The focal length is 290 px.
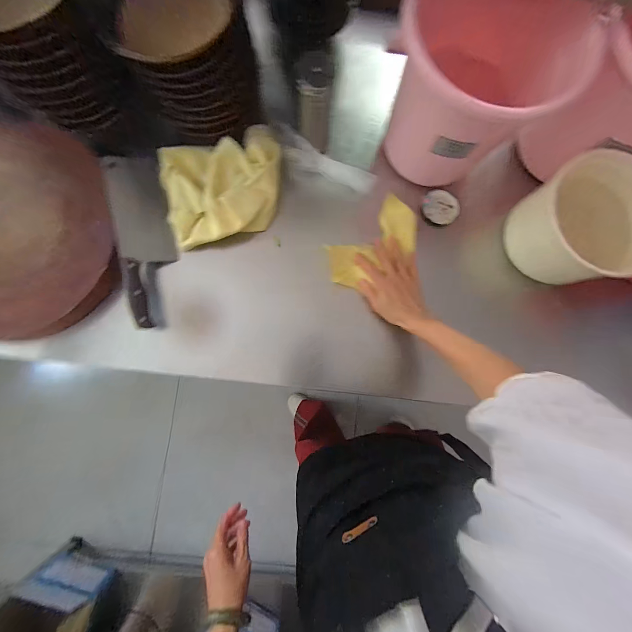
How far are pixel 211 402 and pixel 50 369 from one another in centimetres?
71.1

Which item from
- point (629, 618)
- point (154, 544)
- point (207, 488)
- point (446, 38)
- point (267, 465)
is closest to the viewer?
point (629, 618)

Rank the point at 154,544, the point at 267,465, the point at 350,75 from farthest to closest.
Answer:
the point at 267,465 → the point at 154,544 → the point at 350,75

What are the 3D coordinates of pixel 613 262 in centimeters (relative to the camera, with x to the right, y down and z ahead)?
(50.3, -9.0, 48.5)

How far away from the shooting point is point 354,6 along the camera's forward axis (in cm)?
55.1

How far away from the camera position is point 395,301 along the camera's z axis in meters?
0.49

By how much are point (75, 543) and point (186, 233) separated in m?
1.58

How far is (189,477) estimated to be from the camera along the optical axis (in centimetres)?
143.3

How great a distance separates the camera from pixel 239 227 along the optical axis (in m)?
0.51

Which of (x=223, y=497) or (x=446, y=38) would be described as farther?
(x=223, y=497)

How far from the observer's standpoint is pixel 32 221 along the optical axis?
48.9 cm

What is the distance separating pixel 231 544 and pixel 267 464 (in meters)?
1.26

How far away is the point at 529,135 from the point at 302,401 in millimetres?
1158

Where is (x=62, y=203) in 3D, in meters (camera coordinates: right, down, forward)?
(-0.437, -0.195, 0.494)

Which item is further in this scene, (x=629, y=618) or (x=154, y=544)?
(x=154, y=544)

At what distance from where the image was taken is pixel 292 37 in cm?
59.7

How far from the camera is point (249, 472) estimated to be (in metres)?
1.60

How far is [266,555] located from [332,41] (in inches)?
78.72

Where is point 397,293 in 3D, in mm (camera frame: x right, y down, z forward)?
(141, -39, 495)

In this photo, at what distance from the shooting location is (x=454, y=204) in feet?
1.85

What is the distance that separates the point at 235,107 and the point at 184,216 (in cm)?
20.8

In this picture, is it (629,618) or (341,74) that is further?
(341,74)

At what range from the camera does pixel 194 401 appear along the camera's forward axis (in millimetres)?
1434
